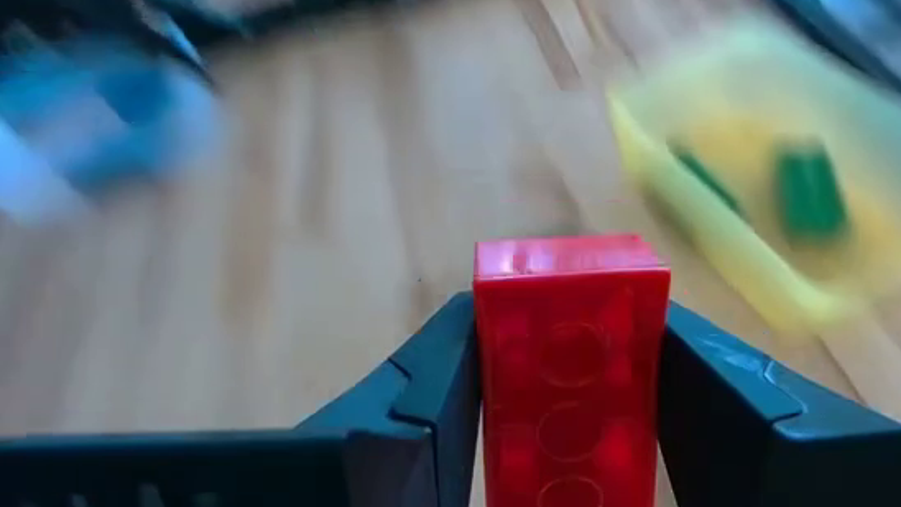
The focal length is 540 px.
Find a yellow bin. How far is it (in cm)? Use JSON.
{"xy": [753, 93], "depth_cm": 38.1}
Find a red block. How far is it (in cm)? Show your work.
Location: (571, 292)
Endpoints: (484, 383), (655, 383)
Size in pixels = 655 - 484 = 171 px
Physical size ≈ 2.8 cm
Distance = focal length × physical size / size in pixels = 540 × 2.8 / 171 = 8.8 cm
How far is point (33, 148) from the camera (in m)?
0.49
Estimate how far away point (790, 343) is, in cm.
29.2
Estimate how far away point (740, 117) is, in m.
0.39
